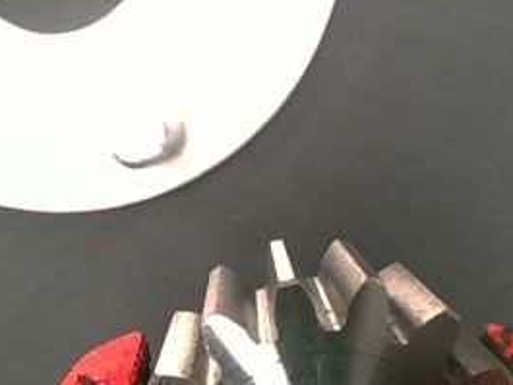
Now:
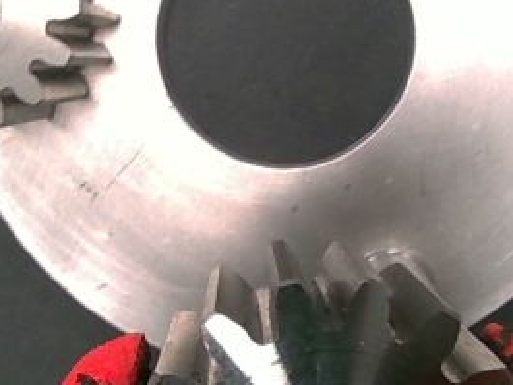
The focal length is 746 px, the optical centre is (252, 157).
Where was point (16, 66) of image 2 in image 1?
out of view
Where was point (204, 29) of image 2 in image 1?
out of view
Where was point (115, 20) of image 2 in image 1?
out of view
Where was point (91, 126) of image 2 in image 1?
out of view
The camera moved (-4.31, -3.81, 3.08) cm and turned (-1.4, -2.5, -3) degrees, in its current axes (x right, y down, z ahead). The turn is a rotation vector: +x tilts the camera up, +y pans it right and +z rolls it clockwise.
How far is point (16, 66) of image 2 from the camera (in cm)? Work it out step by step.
Match in image 1: out of view, so can't triangulate
Depth by eye: about 12.3 cm
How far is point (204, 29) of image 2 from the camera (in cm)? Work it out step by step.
Match in image 1: out of view, so can't triangulate
Depth by eye: about 15.3 cm
